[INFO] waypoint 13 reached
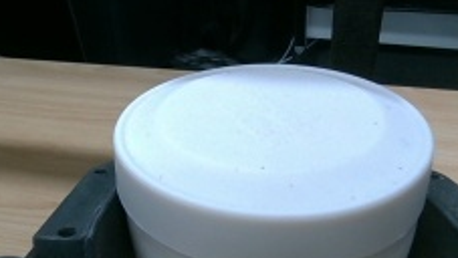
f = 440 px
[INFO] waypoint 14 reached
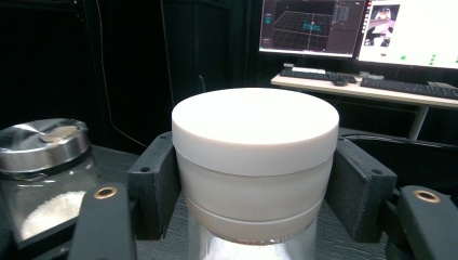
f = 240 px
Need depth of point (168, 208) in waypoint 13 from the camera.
7 centimeters.
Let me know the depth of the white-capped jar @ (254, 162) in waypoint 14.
6 centimeters.
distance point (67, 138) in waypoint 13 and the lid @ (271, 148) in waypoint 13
25 centimeters.
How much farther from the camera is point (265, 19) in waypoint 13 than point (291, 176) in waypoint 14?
186 centimeters.
